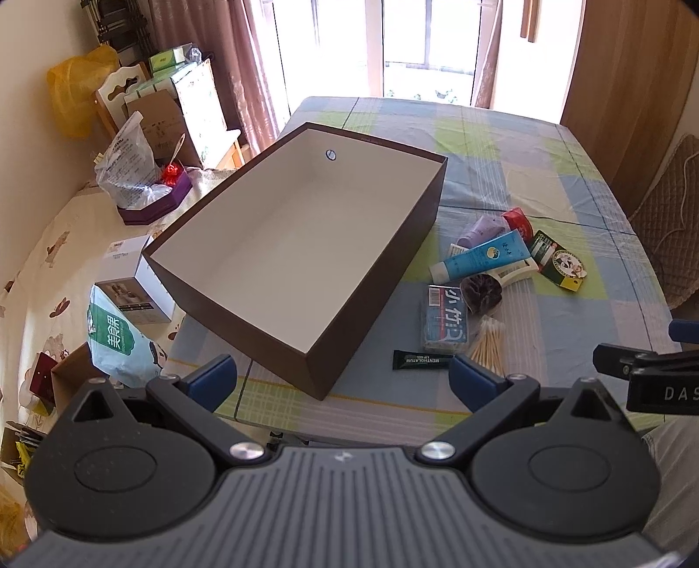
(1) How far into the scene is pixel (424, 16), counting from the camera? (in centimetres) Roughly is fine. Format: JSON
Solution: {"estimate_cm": 139}
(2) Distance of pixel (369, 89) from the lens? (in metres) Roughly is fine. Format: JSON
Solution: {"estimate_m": 1.74}
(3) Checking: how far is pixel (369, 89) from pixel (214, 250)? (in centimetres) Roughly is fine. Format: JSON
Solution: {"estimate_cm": 174}
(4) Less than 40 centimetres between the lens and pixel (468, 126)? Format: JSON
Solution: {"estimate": false}
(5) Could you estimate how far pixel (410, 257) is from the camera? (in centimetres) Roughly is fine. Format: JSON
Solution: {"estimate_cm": 44}
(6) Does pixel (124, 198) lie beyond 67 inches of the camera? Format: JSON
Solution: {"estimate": false}
